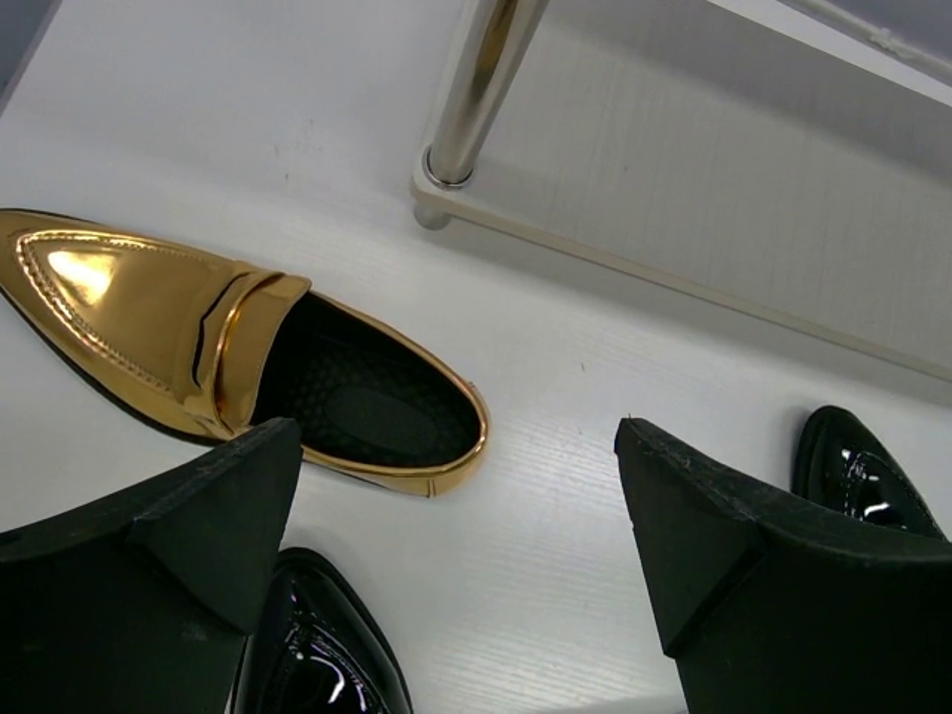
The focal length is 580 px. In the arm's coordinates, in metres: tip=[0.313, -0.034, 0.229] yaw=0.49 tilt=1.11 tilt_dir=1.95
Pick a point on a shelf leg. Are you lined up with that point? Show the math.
Shelf leg: at (484, 89)
Going straight down, the gripper lands at: (404, 456)
Offset right in the image: about 0.023 m
Offset up in the image: about 0.149 m
Image right, in the arm's axes = (cos(yaw), sin(yaw)) = (cos(0.49), sin(0.49)) = (0.882, 0.471)
Image up, in the arm's axes = (-sin(yaw), cos(yaw)) = (-0.471, 0.882)
Move = offset right * image right + offset up * image up = 0.023 * (0.882, 0.471) + 0.149 * (-0.471, 0.882) = (-0.050, 0.142) m
New position = tip + move = (0.313, -0.034) + (-0.050, 0.142) = (0.263, 0.108) m
Length of the move = sqrt((-0.050)^2 + 0.142^2) = 0.151 m
Lined up (within 0.02 m)? 0.151 >= 0.02, so no
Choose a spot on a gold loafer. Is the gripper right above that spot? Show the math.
Gold loafer: at (223, 350)
Going straight down, the gripper lands at: (404, 456)
Offset right in the image: about -0.086 m
Offset up in the image: about 0.049 m
Image right, in the arm's axes = (cos(yaw), sin(yaw)) = (cos(0.49), sin(0.49)) = (0.882, 0.471)
Image up, in the arm's axes = (-sin(yaw), cos(yaw)) = (-0.471, 0.882)
Move = offset right * image right + offset up * image up = -0.086 * (0.882, 0.471) + 0.049 * (-0.471, 0.882) = (-0.099, 0.003) m
New position = tip + move = (0.313, -0.034) + (-0.099, 0.003) = (0.214, -0.031) m
Length of the move = sqrt((-0.099)^2 + 0.003^2) = 0.099 m
Lined up (within 0.02 m)? 0.099 >= 0.02, so no
